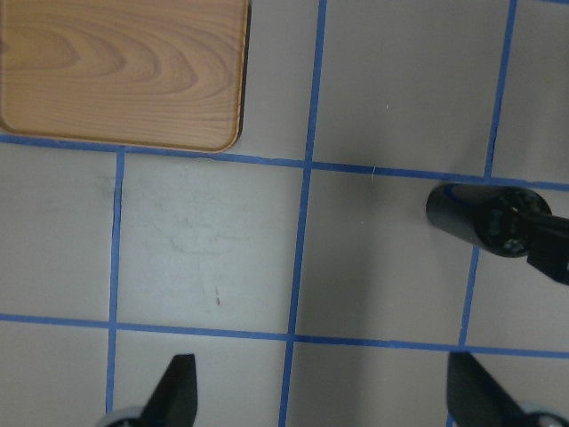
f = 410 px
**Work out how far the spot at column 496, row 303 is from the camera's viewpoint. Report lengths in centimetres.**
About 57.3 cm from the camera.

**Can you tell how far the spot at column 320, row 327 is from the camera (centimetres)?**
That's 56.7 cm.

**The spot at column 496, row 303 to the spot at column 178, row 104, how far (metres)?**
Roughly 0.508 m in a straight line.

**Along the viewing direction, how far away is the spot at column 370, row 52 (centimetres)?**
About 52.6 cm.

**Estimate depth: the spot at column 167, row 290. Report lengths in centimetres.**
Roughly 55.3 cm.

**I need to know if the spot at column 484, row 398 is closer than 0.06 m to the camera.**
No.

